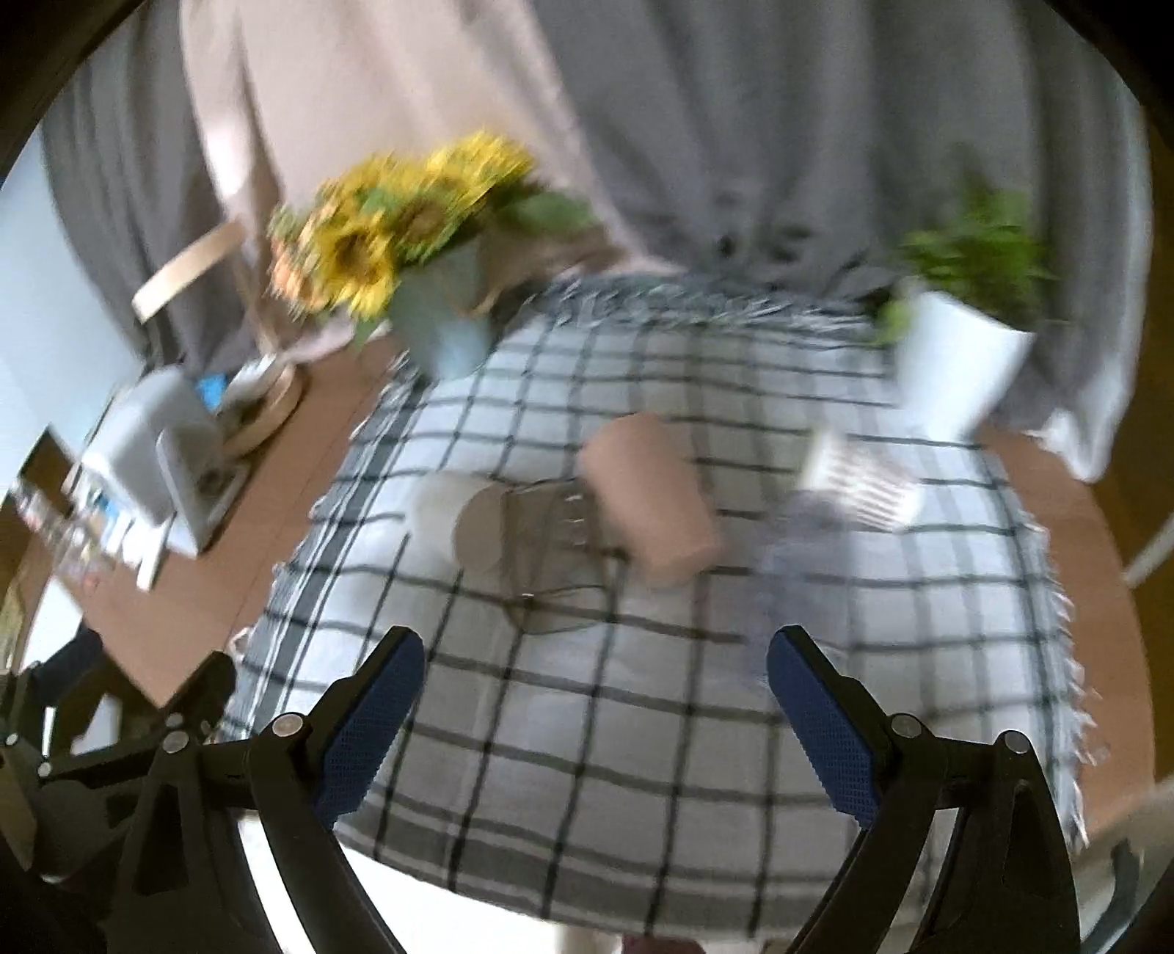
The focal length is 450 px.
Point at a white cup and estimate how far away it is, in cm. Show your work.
Pixel: (454, 511)
Edges: (454, 564), (456, 472)
Span in pixels = sqrt((456 - 454)**2 + (564 - 472)**2) = 92 px
Physical span ~ 6.5 cm
Depth = focal length * physical span / span in pixels = 450 * 6.5 / 92 = 31.8 cm
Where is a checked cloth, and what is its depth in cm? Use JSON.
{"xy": [601, 776], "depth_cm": 23.7}
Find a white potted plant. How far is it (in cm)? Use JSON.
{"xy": [960, 326], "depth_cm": 26.9}
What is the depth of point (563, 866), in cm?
20.2
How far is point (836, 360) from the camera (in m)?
0.461
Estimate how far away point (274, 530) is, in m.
0.396
